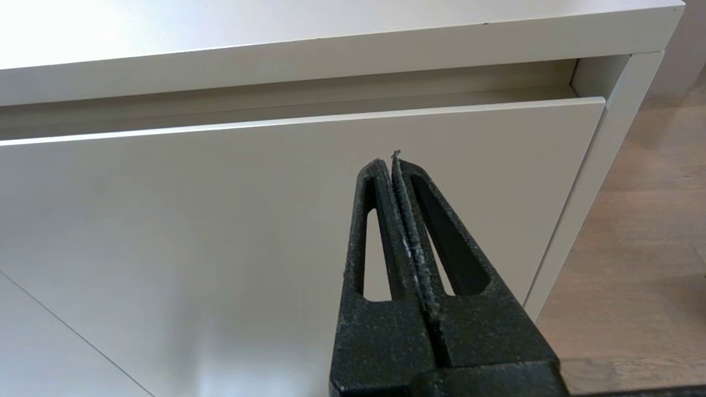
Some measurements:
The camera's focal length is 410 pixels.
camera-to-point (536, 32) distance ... 8.4 in
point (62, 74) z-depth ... 8.6 in
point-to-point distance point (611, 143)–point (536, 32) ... 3.7 in
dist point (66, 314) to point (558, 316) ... 36.1 in
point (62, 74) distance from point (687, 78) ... 68.3 in
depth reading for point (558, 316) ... 36.3 in
